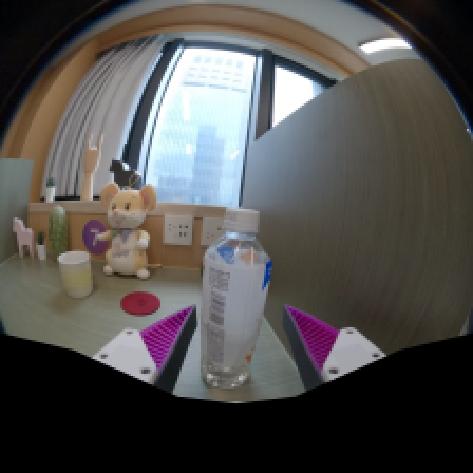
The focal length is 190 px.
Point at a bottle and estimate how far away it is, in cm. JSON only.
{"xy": [237, 269], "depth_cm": 14.3}
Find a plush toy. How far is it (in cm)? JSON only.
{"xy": [129, 207], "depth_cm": 41.7}
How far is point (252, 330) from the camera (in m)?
0.160
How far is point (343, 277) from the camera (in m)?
0.165
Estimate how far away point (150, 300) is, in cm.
34.9
